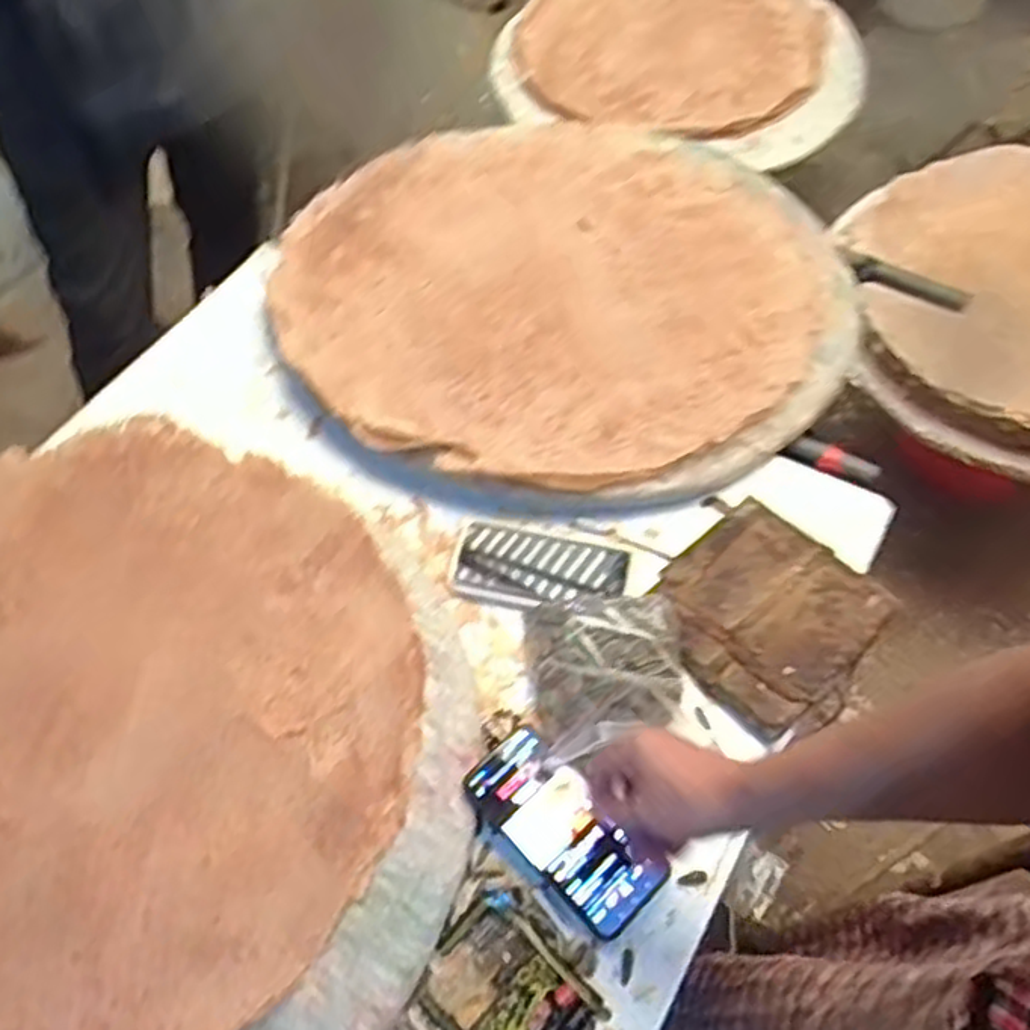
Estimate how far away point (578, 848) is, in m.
0.70
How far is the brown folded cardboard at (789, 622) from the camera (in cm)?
81.1
